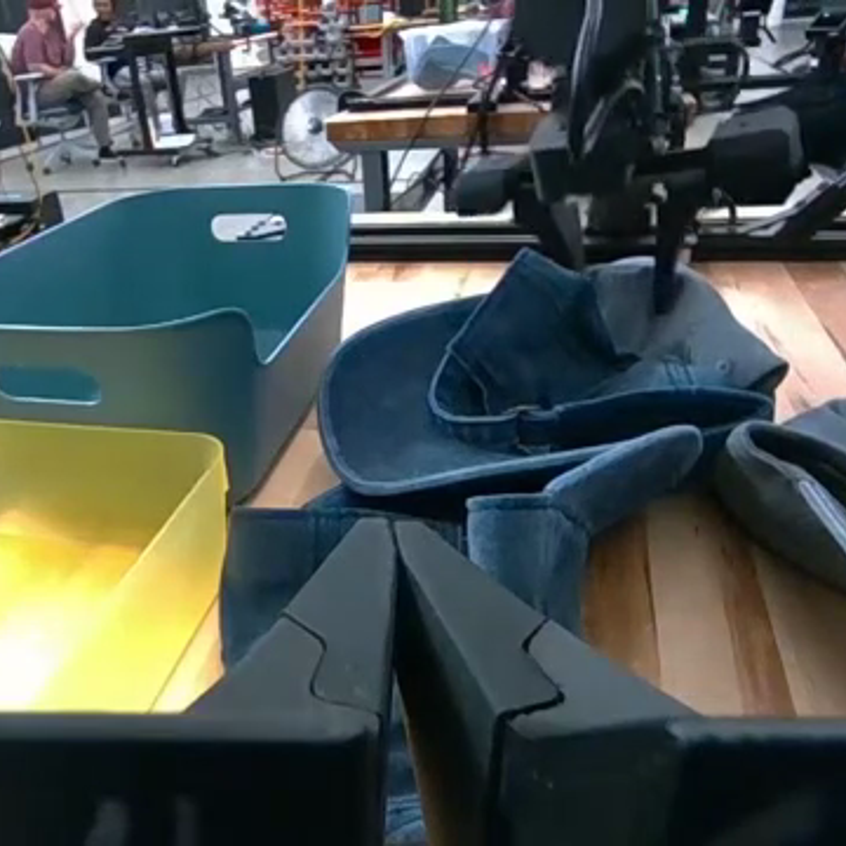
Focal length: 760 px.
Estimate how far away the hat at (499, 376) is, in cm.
42.8
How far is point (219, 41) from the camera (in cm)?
565.6
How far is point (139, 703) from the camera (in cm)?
29.3
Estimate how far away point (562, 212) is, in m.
0.472
